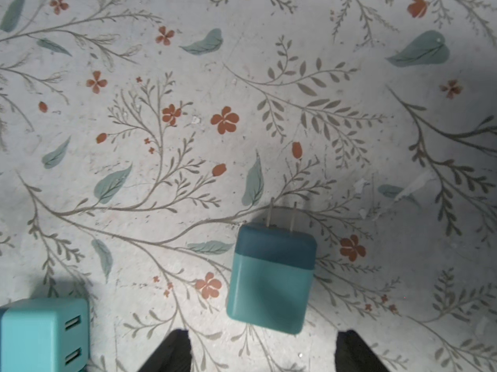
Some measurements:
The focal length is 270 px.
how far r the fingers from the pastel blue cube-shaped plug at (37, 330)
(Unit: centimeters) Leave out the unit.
14.1

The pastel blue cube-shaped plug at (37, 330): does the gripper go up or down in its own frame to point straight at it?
down

